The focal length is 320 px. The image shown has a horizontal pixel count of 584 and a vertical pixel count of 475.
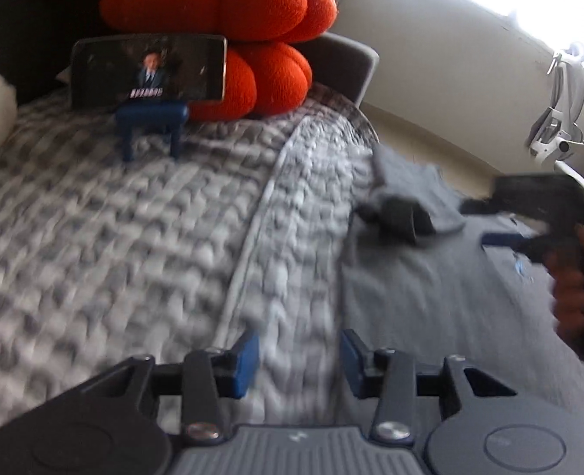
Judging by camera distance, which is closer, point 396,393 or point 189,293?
point 396,393

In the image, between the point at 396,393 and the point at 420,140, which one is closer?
the point at 396,393

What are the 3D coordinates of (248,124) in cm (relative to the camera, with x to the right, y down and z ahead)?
(-5.6, -14.7, 40.2)

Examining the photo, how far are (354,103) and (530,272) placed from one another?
0.461m

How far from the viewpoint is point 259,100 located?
408 mm

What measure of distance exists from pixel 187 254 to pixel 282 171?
0.451 feet

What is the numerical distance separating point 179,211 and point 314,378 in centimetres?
17.7

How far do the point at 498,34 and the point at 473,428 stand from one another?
2332mm

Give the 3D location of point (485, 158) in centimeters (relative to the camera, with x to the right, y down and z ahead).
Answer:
(134.7, -57.4, 193.8)

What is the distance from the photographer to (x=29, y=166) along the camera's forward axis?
257 millimetres

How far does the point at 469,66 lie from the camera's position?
5.400 ft

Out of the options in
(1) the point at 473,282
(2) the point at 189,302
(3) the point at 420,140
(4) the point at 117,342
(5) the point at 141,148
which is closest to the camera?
(4) the point at 117,342

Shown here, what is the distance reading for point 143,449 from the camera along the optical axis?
49 millimetres

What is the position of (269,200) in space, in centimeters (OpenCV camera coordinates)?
(-2.0, -3.3, 28.8)

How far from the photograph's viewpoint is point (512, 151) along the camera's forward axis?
72.22 inches

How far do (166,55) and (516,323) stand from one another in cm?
43.7

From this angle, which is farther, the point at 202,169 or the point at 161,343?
the point at 202,169

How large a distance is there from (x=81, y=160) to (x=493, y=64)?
2.255 metres

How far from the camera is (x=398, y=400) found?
6.8cm

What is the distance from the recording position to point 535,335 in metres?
0.245

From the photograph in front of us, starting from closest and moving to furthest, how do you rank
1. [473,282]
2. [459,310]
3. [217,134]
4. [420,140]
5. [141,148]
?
[459,310] → [473,282] → [141,148] → [217,134] → [420,140]

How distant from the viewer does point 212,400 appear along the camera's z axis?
0.071 meters

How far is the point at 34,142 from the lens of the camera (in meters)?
0.267
